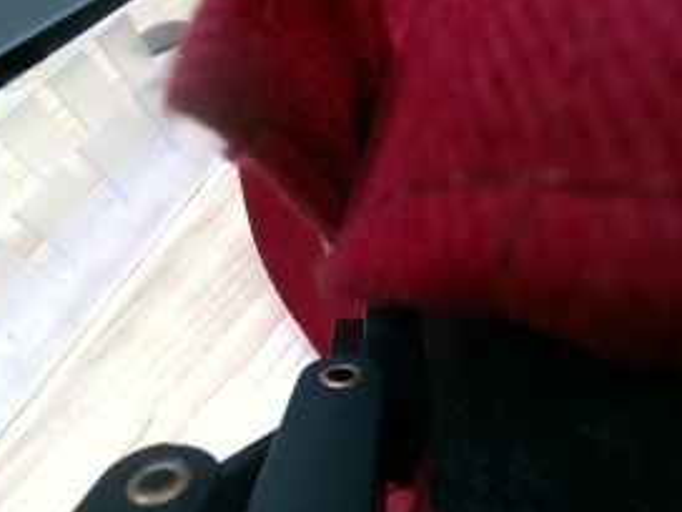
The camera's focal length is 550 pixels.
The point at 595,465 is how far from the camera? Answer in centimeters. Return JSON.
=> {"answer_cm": 5.3}
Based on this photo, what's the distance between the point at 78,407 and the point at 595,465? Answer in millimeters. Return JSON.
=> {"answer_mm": 244}
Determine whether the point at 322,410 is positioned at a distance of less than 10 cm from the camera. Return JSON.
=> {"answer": true}
